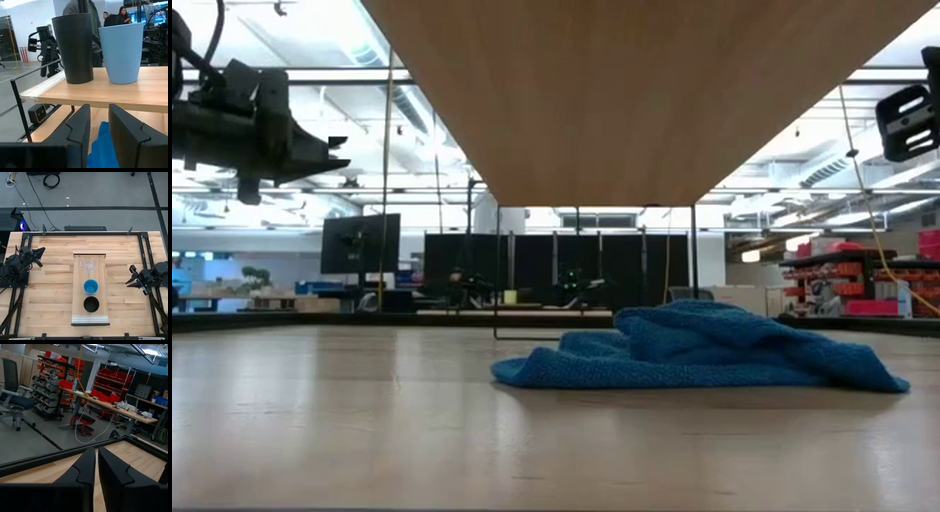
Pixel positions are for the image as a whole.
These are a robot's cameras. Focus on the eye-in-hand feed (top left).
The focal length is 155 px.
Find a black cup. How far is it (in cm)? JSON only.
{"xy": [74, 49], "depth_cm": 28.3}
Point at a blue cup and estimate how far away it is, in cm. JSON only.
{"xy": [122, 53], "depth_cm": 25.4}
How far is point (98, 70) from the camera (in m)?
0.379
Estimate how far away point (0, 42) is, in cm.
422.9
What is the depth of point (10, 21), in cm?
425.9
